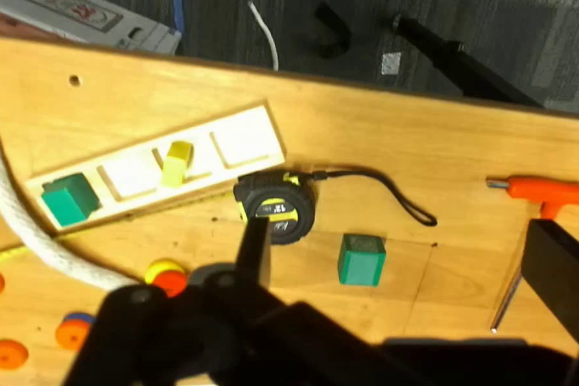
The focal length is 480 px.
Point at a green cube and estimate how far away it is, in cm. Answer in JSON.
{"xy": [362, 259], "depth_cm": 43.2}
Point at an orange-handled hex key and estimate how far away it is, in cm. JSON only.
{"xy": [548, 190], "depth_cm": 41.9}
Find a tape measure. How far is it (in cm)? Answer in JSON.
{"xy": [279, 207], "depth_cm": 39.6}
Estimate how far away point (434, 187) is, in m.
0.432
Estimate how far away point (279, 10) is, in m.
1.204
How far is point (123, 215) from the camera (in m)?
0.436
